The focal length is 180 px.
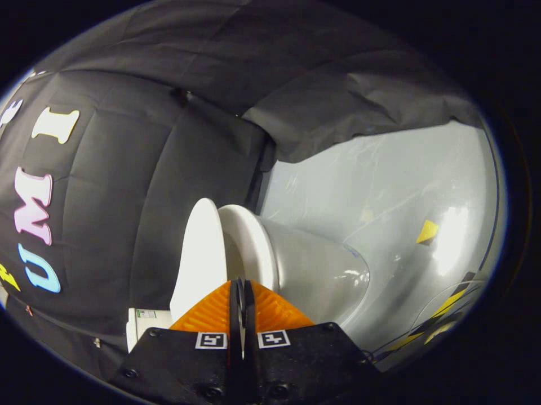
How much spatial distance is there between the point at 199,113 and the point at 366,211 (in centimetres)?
90.3

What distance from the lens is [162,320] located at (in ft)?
1.296

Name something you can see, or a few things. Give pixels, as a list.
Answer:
- seat (252, 245)
- toilet (314, 264)

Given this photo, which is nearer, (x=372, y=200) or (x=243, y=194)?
(x=372, y=200)

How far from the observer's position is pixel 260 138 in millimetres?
1078

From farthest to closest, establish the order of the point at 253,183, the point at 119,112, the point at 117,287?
the point at 253,183, the point at 117,287, the point at 119,112

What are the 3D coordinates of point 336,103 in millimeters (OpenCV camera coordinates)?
(276, -438, 568)

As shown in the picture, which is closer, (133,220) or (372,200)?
(372,200)

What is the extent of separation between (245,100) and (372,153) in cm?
60.8

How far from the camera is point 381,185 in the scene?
0.525m

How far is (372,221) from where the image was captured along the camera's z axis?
52.7 centimetres

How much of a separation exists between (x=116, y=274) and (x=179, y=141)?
33.12 inches

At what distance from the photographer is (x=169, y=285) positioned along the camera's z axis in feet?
2.641

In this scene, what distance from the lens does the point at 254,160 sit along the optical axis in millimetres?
1085

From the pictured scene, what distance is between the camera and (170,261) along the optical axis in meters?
0.799

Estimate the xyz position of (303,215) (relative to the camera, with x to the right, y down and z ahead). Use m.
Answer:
(0.151, 0.068, 0.818)

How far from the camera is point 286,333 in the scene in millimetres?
65

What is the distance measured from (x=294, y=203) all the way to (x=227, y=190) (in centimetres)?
37.6
